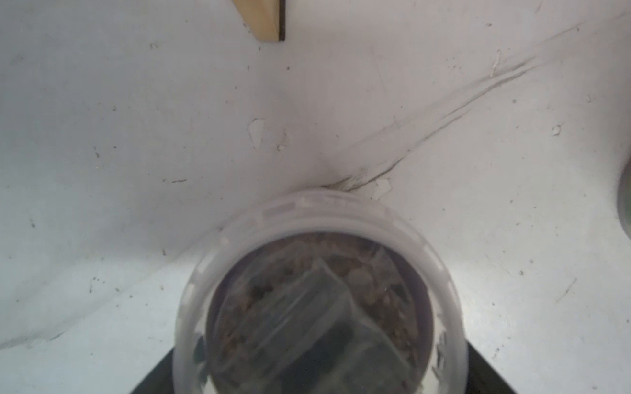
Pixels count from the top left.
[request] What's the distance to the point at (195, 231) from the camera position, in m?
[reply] Its depth is about 0.136 m.
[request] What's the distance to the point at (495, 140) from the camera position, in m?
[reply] Its depth is about 0.128 m.
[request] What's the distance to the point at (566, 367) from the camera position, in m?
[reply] Its depth is about 0.149 m.
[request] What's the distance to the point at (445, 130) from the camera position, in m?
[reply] Its depth is about 0.128 m.
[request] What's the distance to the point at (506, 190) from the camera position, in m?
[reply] Its depth is about 0.133 m.
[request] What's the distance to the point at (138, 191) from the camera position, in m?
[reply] Its depth is about 0.133 m.
